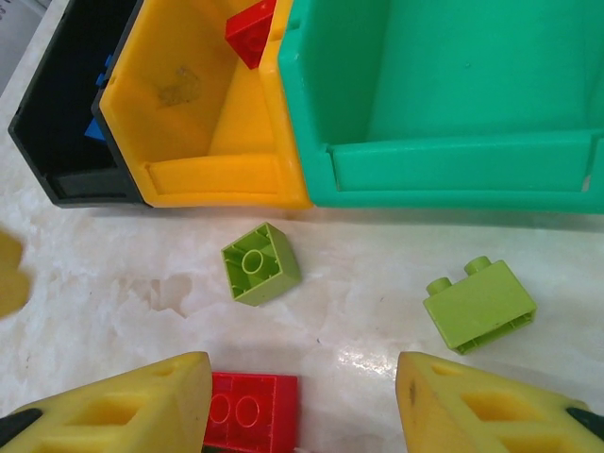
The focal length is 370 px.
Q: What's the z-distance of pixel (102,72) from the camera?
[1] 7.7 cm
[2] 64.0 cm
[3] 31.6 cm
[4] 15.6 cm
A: [3]
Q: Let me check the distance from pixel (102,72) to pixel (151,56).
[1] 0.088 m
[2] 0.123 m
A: [2]
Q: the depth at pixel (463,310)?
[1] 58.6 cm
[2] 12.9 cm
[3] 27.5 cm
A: [2]
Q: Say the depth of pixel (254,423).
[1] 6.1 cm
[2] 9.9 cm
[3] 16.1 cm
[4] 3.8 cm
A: [3]
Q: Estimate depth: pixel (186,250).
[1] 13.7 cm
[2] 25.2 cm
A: [2]
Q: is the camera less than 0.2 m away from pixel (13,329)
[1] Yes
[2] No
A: [2]
